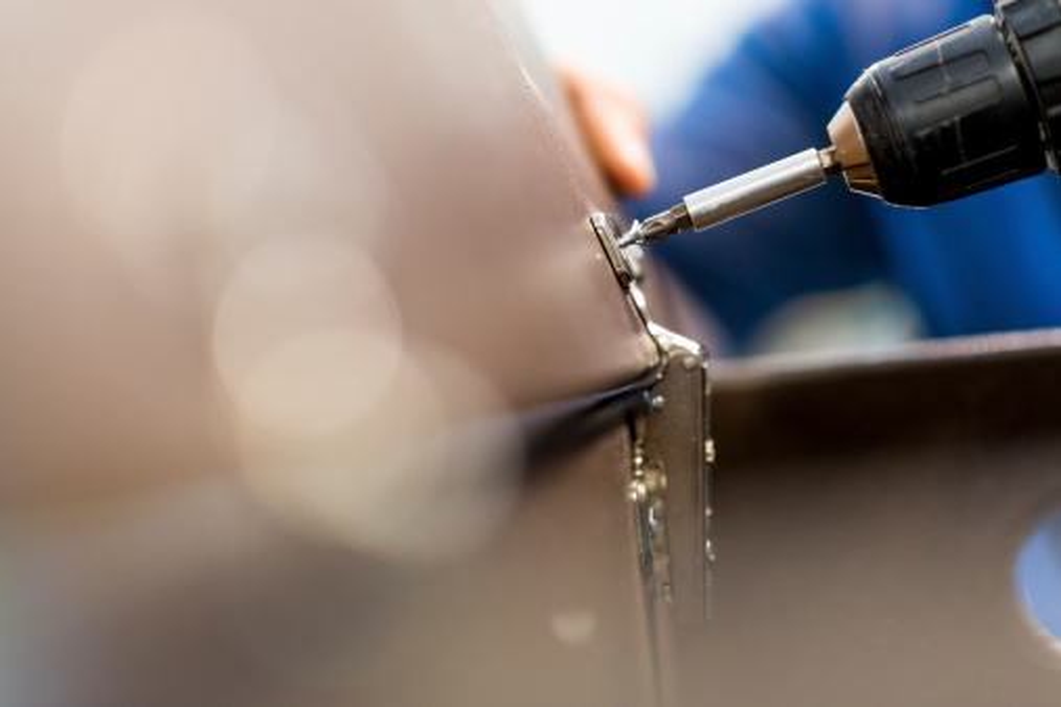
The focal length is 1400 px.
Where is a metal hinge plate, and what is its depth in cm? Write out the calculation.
Position in the image: (668, 461)
Endpoints: (614, 218), (685, 624)
Apparent size = √((685 − 614)² + (624 − 218)²) = 412 px
Real size ≈ 14.1 cm
Depth = focal length × real size / apparent size = 1400 × 14.1 / 412 = 47.9 cm
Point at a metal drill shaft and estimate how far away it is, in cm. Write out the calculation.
Position in the image: (739, 195)
Endpoints: (620, 241), (836, 157)
Apparent size = √((836 − 620)² + (241 − 157)²) = 232 px
Real size ≈ 7.0 cm
Depth = focal length × real size / apparent size = 1400 × 7.0 / 232 = 42.2 cm
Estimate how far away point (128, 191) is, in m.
0.296
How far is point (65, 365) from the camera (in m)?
0.290
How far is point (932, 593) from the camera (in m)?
0.663
